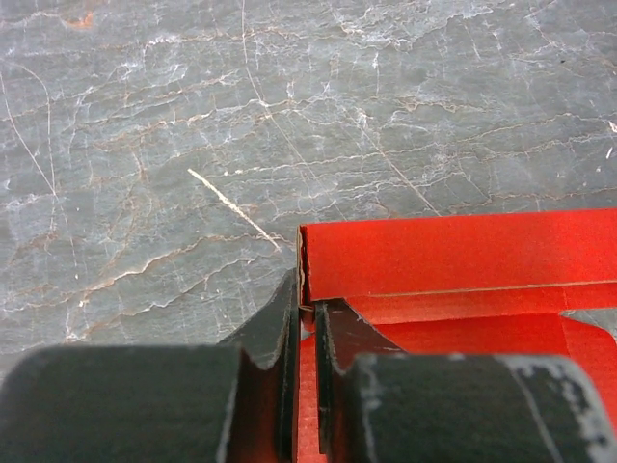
Query: How far from the camera would you say the surface at 195,342 is? A rough figure will do. Say it as you would aloud.
Result: Seven inches
Query: I need to know: is the surface at 250,70 over 18 inches from the camera? Return a boolean.
Result: False
Query: Relative to the camera, is the surface at 520,13 farther off than the surface at 156,251? Return a boolean.
Result: True
Query: The surface at 34,153 from the surface at 514,192, distance? A rough figure will do. Say it as you would aloud.
Result: Eleven inches
Query: Estimate the distance between the camera and the surface at 511,323. A rough figure will do. Say it as you would aloud.
Result: Seven inches
